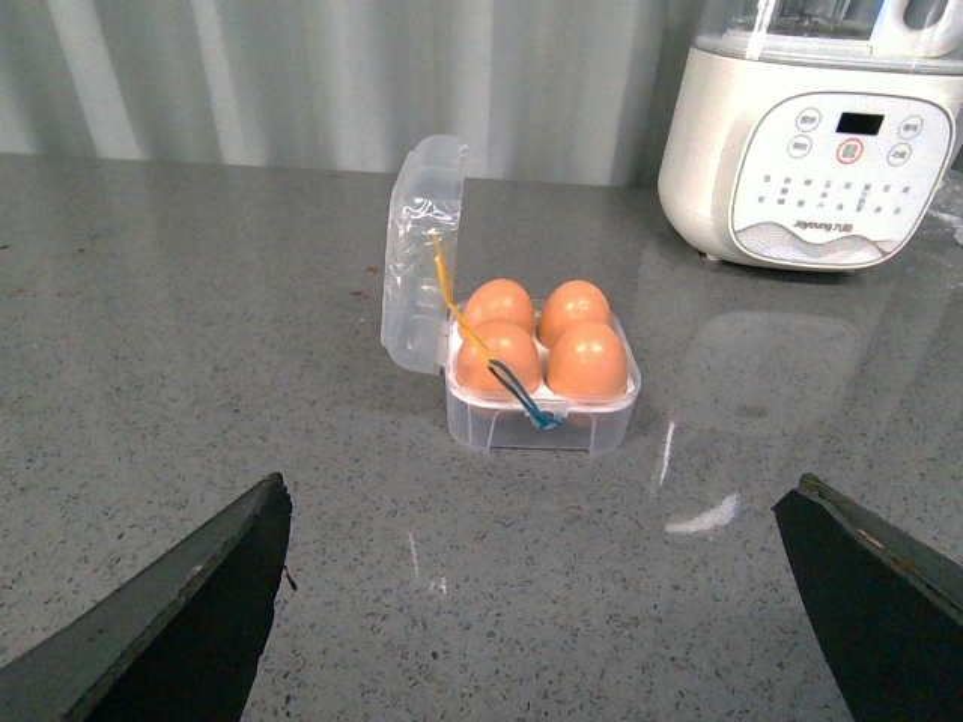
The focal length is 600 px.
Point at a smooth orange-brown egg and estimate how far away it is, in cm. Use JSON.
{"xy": [500, 300], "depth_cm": 32.3}
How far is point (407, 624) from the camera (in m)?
0.221
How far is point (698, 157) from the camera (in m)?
0.494
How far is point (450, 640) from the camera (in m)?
0.217
